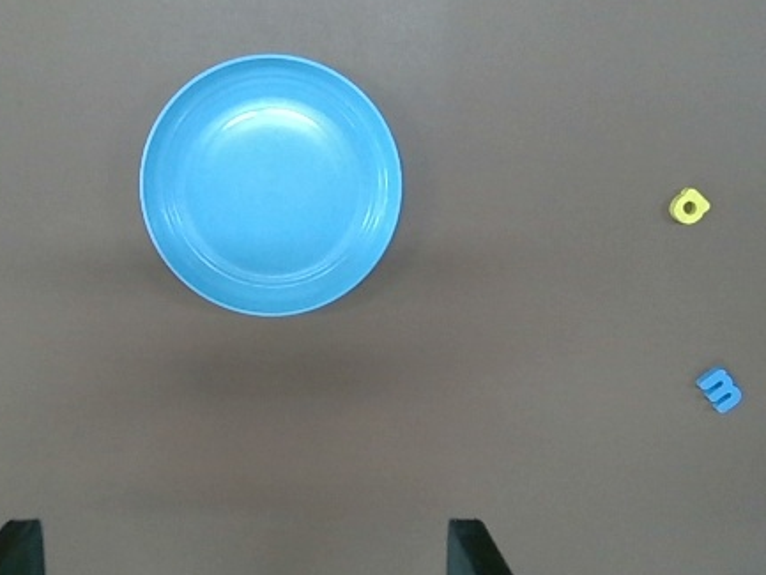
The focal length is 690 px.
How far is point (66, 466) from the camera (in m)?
0.596
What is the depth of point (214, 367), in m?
0.575
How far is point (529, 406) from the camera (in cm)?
58.3
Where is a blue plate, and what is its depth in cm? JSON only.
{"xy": [271, 179], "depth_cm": 53.4}
